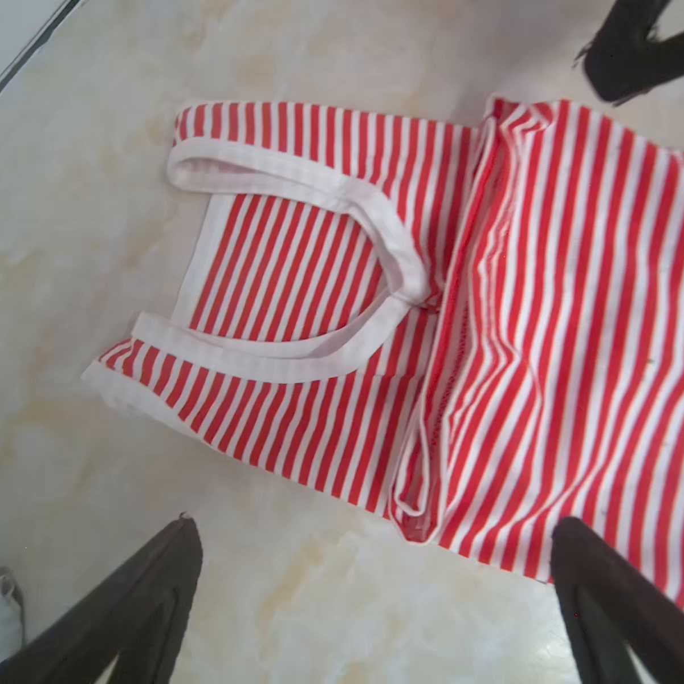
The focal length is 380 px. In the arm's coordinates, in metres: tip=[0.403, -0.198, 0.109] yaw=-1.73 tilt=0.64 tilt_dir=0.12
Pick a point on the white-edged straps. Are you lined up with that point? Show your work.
White-edged straps: at (290, 184)
Going straight down, the gripper lands at: (400, 473)
Error right in the picture ≈ -0.062 m
Error up in the picture ≈ 0.149 m
Picture right, in the arm's axes = (cos(yaw), sin(yaw)) = (cos(-1.73), sin(-1.73)) = (-0.159, -0.987)
Picture up, in the arm's axes = (-sin(yaw), cos(yaw)) = (0.987, -0.159)
Move = error right × picture right + error up × picture up = -0.062 × (-0.159, -0.987) + 0.149 × (0.987, -0.159) = (0.157, 0.038) m
New position = tip + move = (0.403, -0.198) + (0.157, 0.038) = (0.560, -0.160) m
Distance to move = √(0.157² + 0.038²) = 0.162 m
Lined up (within 0.02 m)? 0.162 ≥ 0.02, so no
